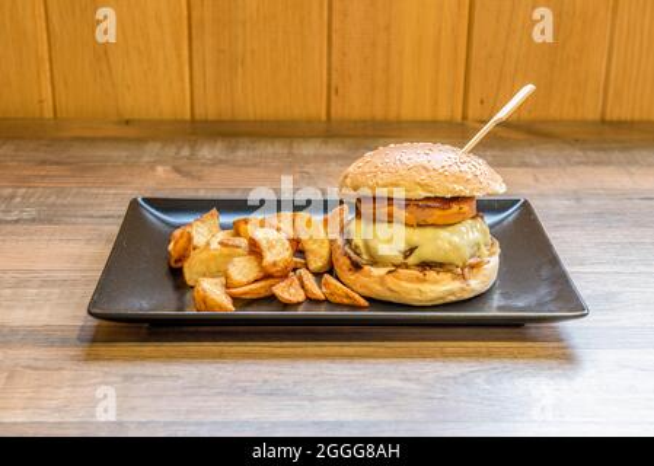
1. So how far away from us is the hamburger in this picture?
roughly 103.3 cm
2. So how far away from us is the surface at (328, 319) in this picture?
roughly 97.7 cm
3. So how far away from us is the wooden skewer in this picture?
roughly 106.8 cm
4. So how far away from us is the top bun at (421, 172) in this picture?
roughly 103.5 cm
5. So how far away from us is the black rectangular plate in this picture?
roughly 103.8 cm
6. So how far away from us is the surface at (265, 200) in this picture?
roughly 120.1 cm
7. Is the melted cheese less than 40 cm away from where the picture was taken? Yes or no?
no
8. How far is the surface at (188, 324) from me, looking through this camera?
roughly 98.8 cm
